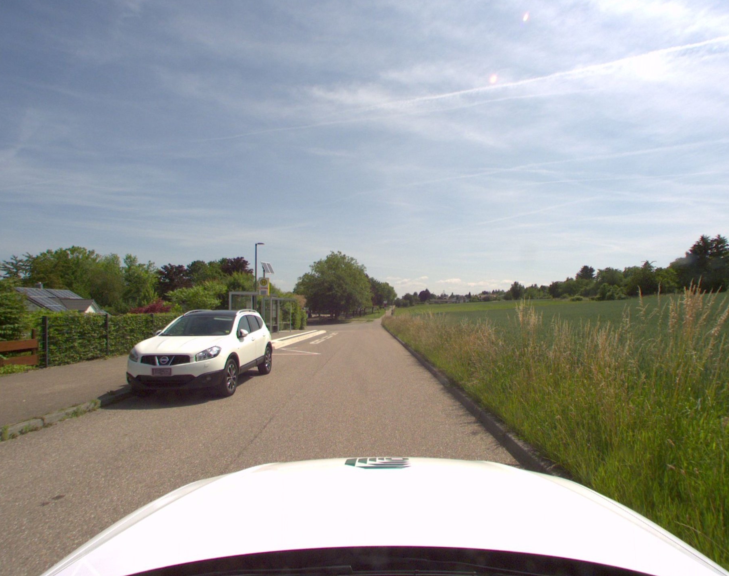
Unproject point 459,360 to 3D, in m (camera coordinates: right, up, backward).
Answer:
(1.84, -1.37, -7.40)

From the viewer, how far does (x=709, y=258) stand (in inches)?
2914

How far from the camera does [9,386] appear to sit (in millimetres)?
7458

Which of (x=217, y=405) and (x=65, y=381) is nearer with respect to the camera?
(x=217, y=405)

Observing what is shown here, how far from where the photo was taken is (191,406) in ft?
21.2

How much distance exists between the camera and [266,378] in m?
9.33

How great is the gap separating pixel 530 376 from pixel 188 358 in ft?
17.5

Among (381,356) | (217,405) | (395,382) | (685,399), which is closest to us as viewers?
(685,399)

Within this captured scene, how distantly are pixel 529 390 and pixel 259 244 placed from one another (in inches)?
953

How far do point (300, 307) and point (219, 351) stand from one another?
32497 mm

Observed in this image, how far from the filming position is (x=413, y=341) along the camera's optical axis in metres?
14.3

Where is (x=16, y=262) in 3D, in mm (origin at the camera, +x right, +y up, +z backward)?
(-53759, 3735, -61789)

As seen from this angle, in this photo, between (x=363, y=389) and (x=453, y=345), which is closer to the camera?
(x=363, y=389)

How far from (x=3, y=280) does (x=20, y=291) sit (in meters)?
0.41

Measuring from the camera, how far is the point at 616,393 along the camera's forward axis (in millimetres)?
3439

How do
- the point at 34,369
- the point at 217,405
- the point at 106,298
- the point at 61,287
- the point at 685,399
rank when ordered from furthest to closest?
the point at 106,298, the point at 61,287, the point at 34,369, the point at 217,405, the point at 685,399

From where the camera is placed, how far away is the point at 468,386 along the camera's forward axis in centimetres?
634

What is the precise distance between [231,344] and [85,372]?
177 inches

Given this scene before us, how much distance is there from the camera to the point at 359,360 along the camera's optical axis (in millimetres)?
12571

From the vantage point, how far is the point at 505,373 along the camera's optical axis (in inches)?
224

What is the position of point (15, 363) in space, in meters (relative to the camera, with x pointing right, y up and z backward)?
(-8.02, -1.74, -9.06)

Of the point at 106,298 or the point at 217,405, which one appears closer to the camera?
the point at 217,405

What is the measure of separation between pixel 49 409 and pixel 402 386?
5834 millimetres
